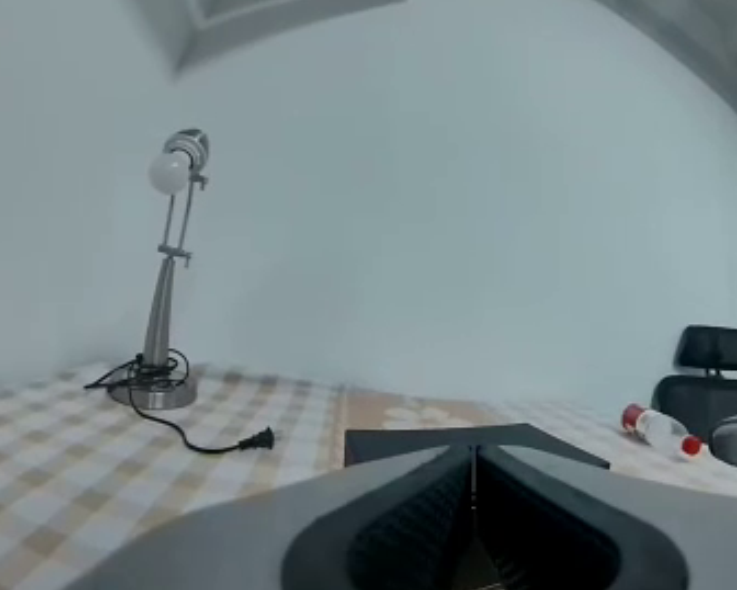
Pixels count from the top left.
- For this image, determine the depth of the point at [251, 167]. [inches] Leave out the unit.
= 30.9
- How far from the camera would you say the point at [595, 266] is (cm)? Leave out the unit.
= 86.4
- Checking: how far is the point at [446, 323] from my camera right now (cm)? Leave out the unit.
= 81.4
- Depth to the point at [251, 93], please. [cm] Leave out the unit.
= 78.9
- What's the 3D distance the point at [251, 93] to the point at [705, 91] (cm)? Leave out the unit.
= 216.0
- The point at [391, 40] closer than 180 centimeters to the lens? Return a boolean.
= true
